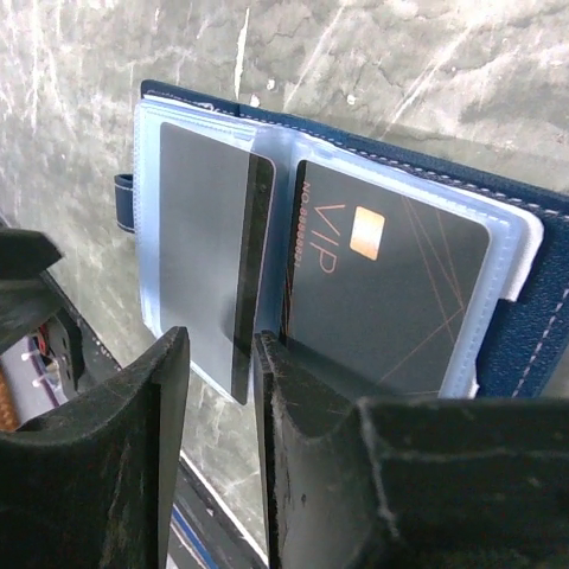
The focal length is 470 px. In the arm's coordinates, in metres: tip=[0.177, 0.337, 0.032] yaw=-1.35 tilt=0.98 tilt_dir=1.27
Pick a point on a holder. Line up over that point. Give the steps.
Holder: at (562, 296)
Where the gripper would land: (235, 331)
Offset right in the picture ≈ 0.079 m
Offset up in the picture ≈ 0.043 m
Picture right, in the arm's axes = (cos(yaw), sin(yaw)) = (cos(-1.35), sin(-1.35)) = (0.219, -0.976)
Picture up, in the arm's axes = (-sin(yaw), cos(yaw)) = (0.976, 0.219)
Move = offset right · picture right + offset up · picture up = 0.079 · (0.219, -0.976) + 0.043 · (0.976, 0.219) = (0.059, -0.068) m
Goal = tip + move = (0.177, 0.337) + (0.059, -0.068) = (0.236, 0.269) m
Distance to move = √(0.059² + (-0.068)²) = 0.090 m
Lined up already (within 0.02 m)? 0.090 ≥ 0.02, so no
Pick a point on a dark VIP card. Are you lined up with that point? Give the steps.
Dark VIP card: at (384, 296)
Where the gripper would land: (235, 331)
Offset right in the picture ≈ 0.047 m
Offset up in the picture ≈ 0.031 m
Picture right, in the arm's axes = (cos(yaw), sin(yaw)) = (cos(-1.35), sin(-1.35)) = (0.219, -0.976)
Picture up, in the arm's axes = (-sin(yaw), cos(yaw)) = (0.976, 0.219)
Move = offset right · picture right + offset up · picture up = 0.047 · (0.219, -0.976) + 0.031 · (0.976, 0.219) = (0.041, -0.039) m
Goal = tip + move = (0.177, 0.337) + (0.041, -0.039) = (0.218, 0.298) m
Distance to move = √(0.041² + (-0.039)²) = 0.057 m
Lined up (within 0.02 m)? 0.057 ≥ 0.02, so no
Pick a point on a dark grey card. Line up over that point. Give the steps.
Dark grey card: at (200, 225)
Where the gripper would land: (235, 331)
Offset right in the picture ≈ -0.019 m
Offset up in the picture ≈ 0.031 m
Picture right, in the arm's axes = (cos(yaw), sin(yaw)) = (cos(-1.35), sin(-1.35)) = (0.219, -0.976)
Picture up, in the arm's axes = (-sin(yaw), cos(yaw)) = (0.976, 0.219)
Move = offset right · picture right + offset up · picture up = -0.019 · (0.219, -0.976) + 0.031 · (0.976, 0.219) = (0.026, 0.025) m
Goal = tip + move = (0.177, 0.337) + (0.026, 0.025) = (0.203, 0.362) m
Distance to move = √(0.026² + 0.025²) = 0.036 m
Lined up already (within 0.02 m)? 0.036 ≥ 0.02, so no
